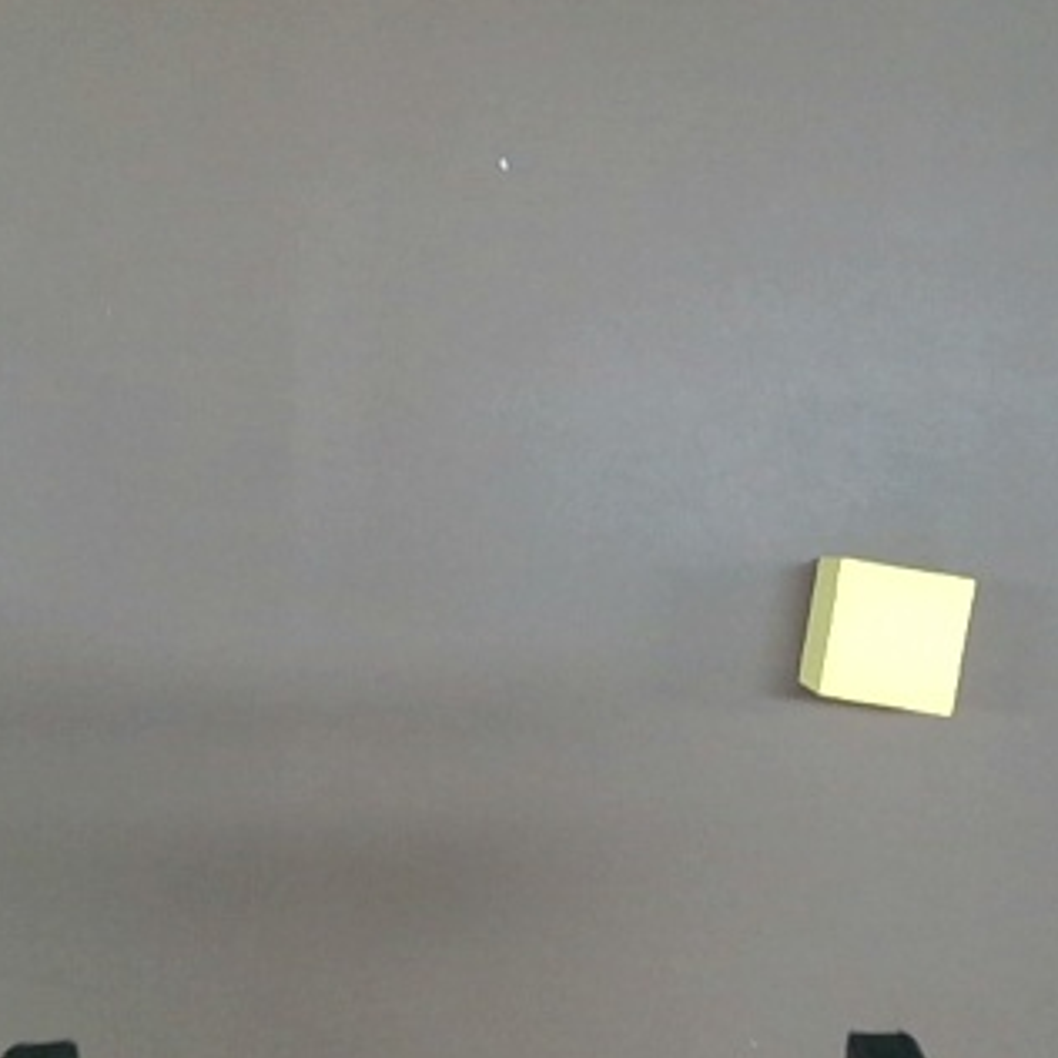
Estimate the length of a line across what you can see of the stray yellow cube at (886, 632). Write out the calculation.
Actual size ≈ 6.2 cm
Opposite edges: (874, 705), (897, 567)
Size in pixels = √((897 - 874)² + (705 - 567)²) = 140 px
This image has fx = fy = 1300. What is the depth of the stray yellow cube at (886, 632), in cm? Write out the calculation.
Distance = focal length × actual size / size in pixels = 1300 × 6.2 / 140 = 57.6 cm
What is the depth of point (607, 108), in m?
0.63
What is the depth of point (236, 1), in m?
0.63
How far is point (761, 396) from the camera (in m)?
0.63
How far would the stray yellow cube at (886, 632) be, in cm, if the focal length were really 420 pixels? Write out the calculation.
Distance = focal length × actual size / size in pixels = 420 × 6.2 / 140 = 18.6 cm
